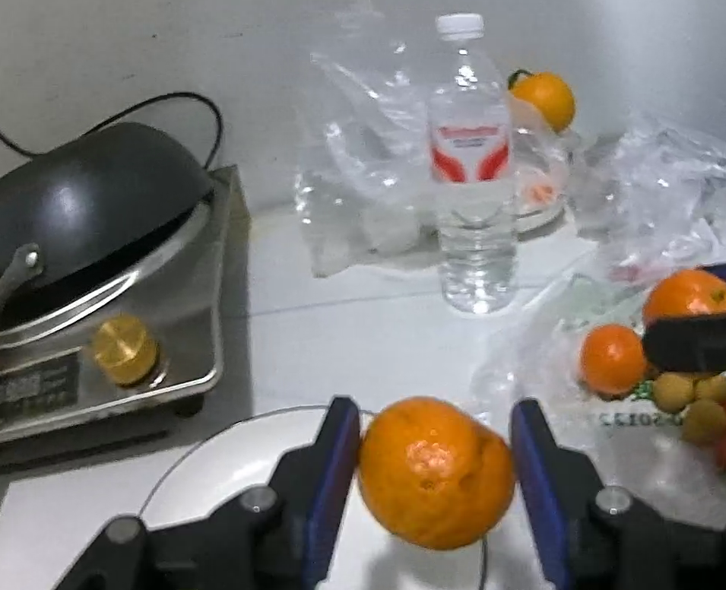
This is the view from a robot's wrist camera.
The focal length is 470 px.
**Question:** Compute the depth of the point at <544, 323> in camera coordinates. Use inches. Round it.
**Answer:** ~11 inches

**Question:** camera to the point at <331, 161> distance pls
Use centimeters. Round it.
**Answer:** ~40 centimeters

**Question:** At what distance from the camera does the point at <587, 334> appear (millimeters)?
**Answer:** ~268 millimeters

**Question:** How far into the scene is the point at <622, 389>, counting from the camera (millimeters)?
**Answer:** ~248 millimeters

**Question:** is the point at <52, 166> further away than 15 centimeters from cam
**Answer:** yes

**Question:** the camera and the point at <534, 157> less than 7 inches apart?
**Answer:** no

